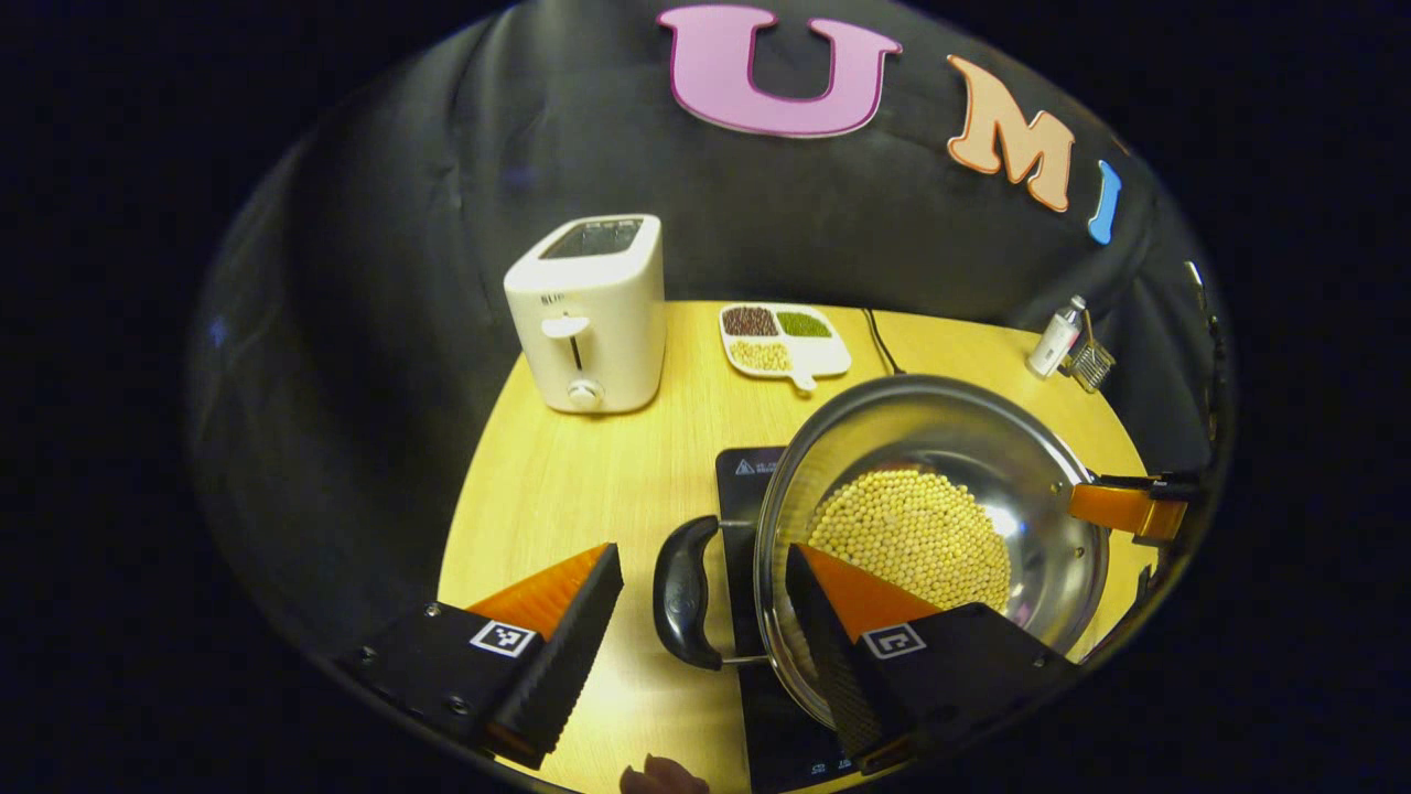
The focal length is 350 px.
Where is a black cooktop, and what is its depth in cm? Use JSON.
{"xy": [741, 474], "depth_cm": 23.4}
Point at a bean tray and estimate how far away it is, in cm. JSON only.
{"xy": [783, 340], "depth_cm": 41.6}
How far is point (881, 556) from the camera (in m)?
0.183
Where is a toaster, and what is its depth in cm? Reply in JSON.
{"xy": [590, 314], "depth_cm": 23.2}
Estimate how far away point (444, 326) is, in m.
0.392
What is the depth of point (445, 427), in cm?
46.7
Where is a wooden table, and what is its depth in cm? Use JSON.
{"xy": [573, 485], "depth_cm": 26.0}
